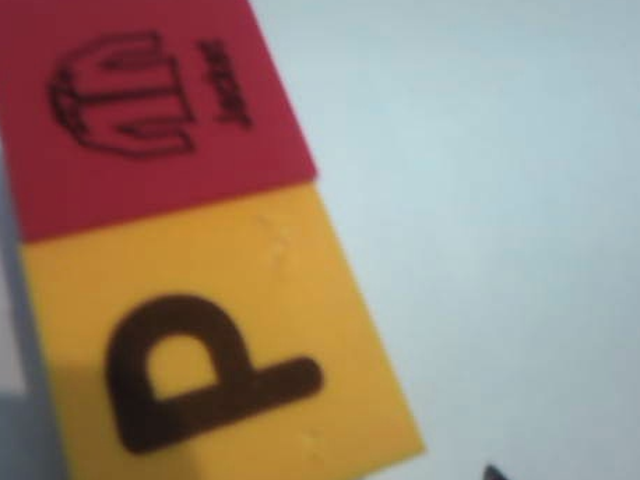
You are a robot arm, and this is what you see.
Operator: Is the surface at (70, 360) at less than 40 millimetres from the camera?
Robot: No.
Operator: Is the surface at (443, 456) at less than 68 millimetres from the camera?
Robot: No.
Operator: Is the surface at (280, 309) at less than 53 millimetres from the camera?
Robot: No.
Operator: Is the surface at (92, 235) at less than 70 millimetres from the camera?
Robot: No.
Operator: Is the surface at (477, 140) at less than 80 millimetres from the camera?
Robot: No.
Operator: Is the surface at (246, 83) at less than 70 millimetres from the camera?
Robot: No.
